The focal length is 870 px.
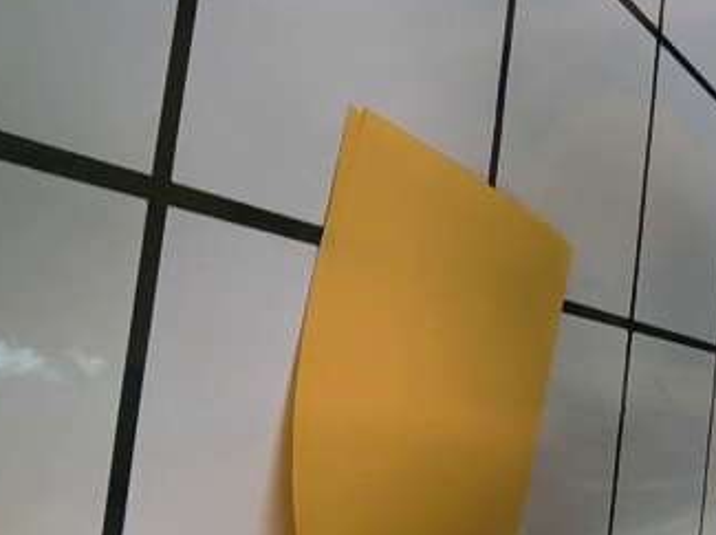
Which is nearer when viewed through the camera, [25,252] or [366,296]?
[25,252]

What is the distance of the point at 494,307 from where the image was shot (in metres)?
0.220

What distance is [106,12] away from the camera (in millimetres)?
129

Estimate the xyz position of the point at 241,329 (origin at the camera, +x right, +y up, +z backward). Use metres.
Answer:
(-0.020, -0.011, -0.152)

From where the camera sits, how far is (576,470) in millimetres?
262

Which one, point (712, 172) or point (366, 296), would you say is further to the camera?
point (712, 172)

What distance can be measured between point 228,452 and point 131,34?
0.232 feet

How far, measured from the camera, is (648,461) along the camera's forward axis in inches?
12.24

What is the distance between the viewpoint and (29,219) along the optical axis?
0.120 m

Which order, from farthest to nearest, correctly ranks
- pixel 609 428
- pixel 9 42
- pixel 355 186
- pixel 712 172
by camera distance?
pixel 712 172, pixel 609 428, pixel 355 186, pixel 9 42

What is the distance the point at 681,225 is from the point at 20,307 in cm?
26.8

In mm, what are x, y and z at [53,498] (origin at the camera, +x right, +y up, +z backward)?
(-44, -33, -123)

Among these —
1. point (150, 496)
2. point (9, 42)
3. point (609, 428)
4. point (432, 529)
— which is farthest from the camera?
point (609, 428)

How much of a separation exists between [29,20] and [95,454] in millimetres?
63

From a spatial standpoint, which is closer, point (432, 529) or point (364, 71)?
point (364, 71)

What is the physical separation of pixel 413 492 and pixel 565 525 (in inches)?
3.35

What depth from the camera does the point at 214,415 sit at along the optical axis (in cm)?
14.7

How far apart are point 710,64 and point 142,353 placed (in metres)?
0.290

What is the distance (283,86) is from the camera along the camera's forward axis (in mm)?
158

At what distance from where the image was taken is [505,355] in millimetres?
225

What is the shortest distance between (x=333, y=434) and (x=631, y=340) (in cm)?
15.4

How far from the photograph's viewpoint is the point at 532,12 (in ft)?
0.758

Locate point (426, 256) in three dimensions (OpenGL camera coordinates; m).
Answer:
(0.015, 0.002, -0.195)
